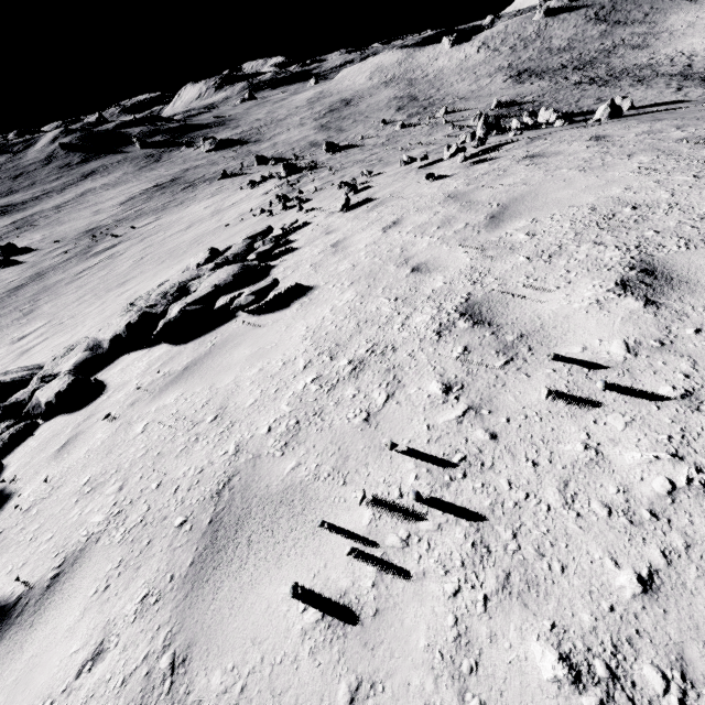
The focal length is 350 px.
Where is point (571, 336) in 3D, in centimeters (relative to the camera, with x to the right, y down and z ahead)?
(129, -9, 208)

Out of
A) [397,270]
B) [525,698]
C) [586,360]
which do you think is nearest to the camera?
[525,698]

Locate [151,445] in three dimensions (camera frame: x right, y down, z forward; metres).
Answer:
(-1.67, 0.77, 2.92)

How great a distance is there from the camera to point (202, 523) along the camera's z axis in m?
1.97

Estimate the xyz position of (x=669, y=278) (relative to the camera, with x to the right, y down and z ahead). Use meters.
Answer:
(2.00, -0.47, 2.23)

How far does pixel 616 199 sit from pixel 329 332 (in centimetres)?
312

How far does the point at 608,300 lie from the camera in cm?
223

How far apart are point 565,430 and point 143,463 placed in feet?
9.42

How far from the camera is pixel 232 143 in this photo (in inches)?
2874

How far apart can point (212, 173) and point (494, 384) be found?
59135 millimetres

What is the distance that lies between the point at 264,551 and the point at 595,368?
6.17 ft

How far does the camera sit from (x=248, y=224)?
1661 centimetres

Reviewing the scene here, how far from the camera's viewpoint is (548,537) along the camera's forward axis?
1.27m

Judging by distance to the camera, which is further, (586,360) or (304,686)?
(586,360)

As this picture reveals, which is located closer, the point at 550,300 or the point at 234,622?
the point at 234,622

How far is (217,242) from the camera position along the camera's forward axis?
49.8 ft

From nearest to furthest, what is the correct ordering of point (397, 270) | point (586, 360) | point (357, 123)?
point (586, 360), point (397, 270), point (357, 123)

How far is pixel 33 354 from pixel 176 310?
1078cm

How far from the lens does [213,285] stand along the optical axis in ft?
19.2

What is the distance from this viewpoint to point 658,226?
2809mm

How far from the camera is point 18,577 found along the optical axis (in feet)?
6.84

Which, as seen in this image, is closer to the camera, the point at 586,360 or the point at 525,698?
the point at 525,698

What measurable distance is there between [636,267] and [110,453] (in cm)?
439
